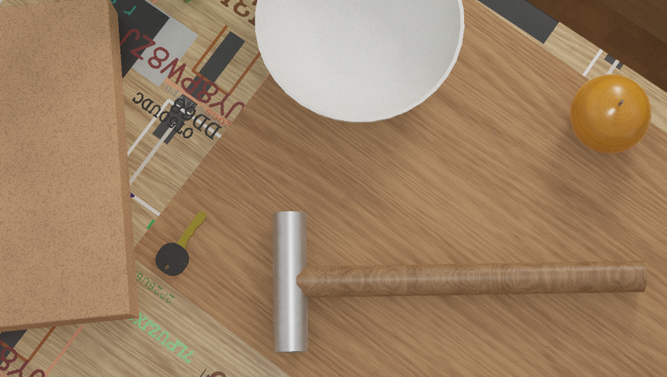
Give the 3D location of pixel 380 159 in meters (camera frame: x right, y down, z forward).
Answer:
(0.039, -0.024, 0.935)

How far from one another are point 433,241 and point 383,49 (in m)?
0.166

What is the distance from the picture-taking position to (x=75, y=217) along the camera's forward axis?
2.898 feet

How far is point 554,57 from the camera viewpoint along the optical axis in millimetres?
951

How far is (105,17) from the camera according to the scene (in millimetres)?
913

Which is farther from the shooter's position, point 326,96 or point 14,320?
point 326,96

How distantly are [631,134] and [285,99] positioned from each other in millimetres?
280

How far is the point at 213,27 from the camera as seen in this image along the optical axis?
0.957 metres

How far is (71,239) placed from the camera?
0.880 m

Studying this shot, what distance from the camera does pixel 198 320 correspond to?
2.991 feet

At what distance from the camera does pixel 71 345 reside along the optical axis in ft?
2.980

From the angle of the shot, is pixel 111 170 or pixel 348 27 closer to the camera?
pixel 111 170

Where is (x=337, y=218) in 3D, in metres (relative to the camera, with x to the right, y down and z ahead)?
(0.003, 0.025, 0.926)

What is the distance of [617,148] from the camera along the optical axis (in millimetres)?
896

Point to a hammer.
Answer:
[418,280]

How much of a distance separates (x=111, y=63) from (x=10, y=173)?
0.117 metres

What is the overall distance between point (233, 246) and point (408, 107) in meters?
0.181

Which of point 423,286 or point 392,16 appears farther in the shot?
point 392,16
